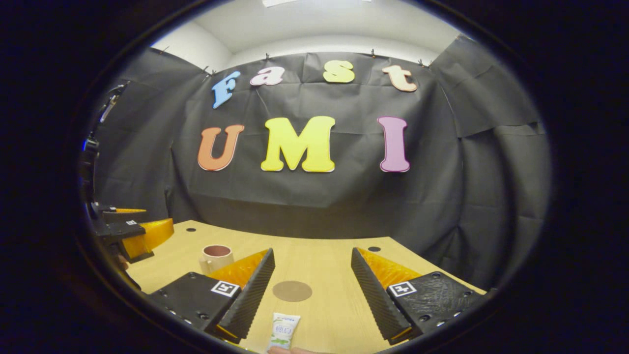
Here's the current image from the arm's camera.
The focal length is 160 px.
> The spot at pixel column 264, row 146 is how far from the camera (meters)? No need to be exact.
0.77 m
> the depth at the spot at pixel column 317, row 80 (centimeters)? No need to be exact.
78 cm
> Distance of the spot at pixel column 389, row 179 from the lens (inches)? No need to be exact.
27 in
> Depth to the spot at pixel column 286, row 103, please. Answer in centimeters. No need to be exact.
78 cm
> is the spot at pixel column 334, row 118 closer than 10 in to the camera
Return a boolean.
False
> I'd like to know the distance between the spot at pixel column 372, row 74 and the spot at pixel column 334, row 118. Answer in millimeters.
490 mm
